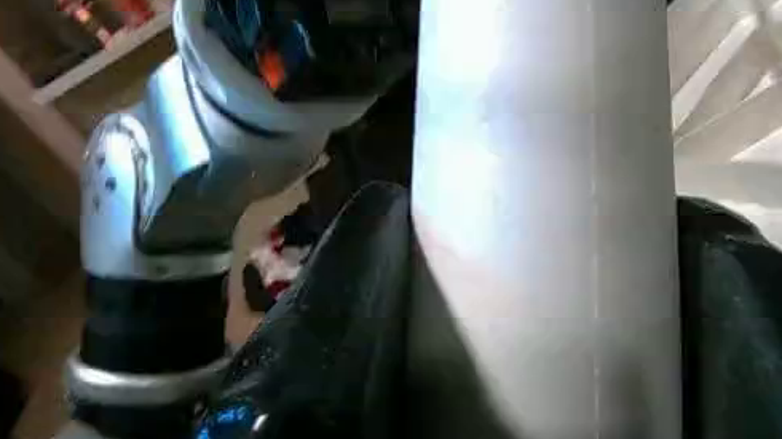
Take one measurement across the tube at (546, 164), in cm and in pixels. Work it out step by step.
Real size ≈ 3.7 cm
Edge pixels: (415, 164), (671, 164)
Size in the image = 671 − 415 = 256 px
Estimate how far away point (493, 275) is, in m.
0.083
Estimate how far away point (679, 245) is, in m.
0.092
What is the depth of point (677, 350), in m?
0.085
